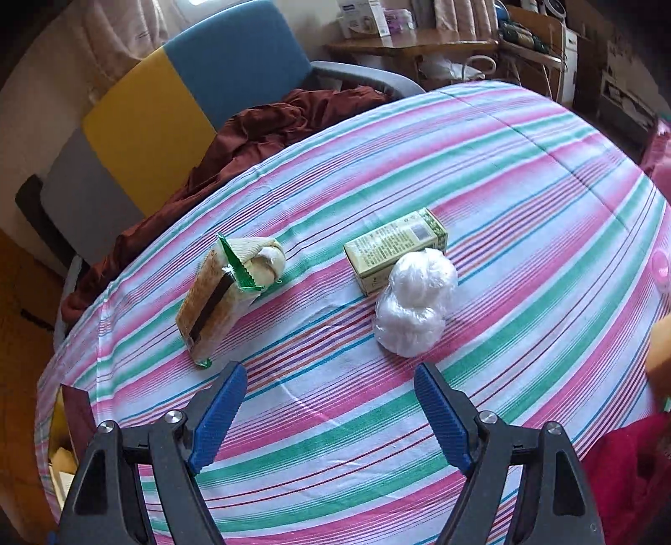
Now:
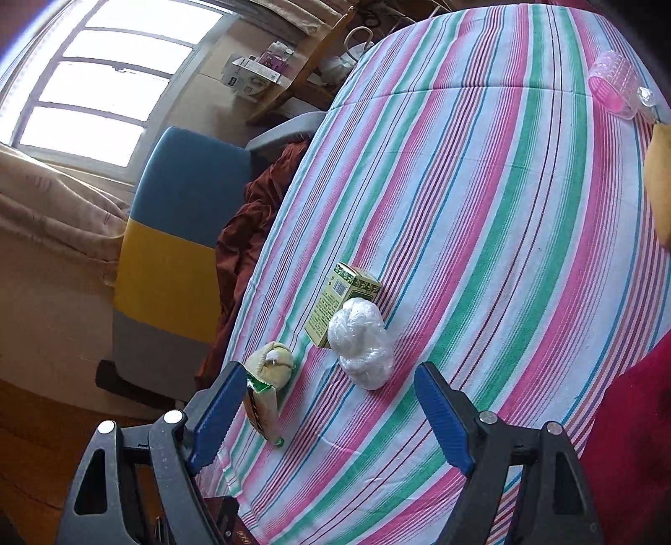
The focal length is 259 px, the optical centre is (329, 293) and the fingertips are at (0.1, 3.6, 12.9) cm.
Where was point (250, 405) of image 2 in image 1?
[205, 299]
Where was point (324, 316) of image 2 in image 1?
[384, 247]
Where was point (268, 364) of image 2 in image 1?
[257, 260]
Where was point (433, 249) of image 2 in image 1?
[508, 261]
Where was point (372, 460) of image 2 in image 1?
[354, 438]
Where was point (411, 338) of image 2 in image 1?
[461, 323]
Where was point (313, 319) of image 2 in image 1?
[364, 243]
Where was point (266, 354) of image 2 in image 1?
[263, 247]
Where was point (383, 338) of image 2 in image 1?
[446, 307]
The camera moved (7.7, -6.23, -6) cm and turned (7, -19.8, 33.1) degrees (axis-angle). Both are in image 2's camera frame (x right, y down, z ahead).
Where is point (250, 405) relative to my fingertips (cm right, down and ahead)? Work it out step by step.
In image 1: (205, 299)
Lens distortion: large, but it has little effect on this depth
Corrected for the turn = (205, 299) rotated by (-7, 19.8, -33.1) degrees = (327, 366)
Shift in x = 327 - 250 = 77 px
Pixels from centre = 327 - 329 = -2 px
Depth = (focal length · move right - pixels from centre · move ahead) / shift = (259 · 7.7 - (-2) · (-6)) / 77 = (1994.3 - 12) / 77 = 1982.3 / 77 = 25.7 cm
Right of the camera ≈ -8.8 cm
Down from the camera ≈ 12.4 cm
From the fingertips = (right, down, depth) - fingertips = (-8.8, 12.4, 25.7) - (0.1, 3.6, 12.9) = (-8.9, 8.8, 12.8) cm
Would closing now pinch that exact spot? no
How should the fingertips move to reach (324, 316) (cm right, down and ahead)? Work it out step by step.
In image 1: (384, 247)
Lens distortion: small
Corrected for the turn = (384, 247) rotated by (-7, 19.8, -33.1) degrees = (451, 222)
Shift in x = 451 - 324 = 127 px
Pixels from centre = 451 - 329 = 122 px
Depth = (focal length · move right - pixels from centre · move ahead) / shift = (259 · 7.7 - 122 · (-6)) / 127 = (1994.3 - (-732)) / 127 = 2726.3 / 127 = 21.5 cm
Right of the camera = (x - centre x) · depth / focal length = (324 - 329) · 21.5 / 259 = -0.4 cm
Down from the camera = (y - centre y) · depth / focal length = (316 - 293) · 21.5 / 259 = 1.9 cm
From the fingertips = (right, down, depth) - fingertips = (-0.4, 1.9, 21.5) - (0.1, 3.6, 12.9) = (-0.5, -1.7, 8.6) cm
Would closing now pinch that exact spot? no
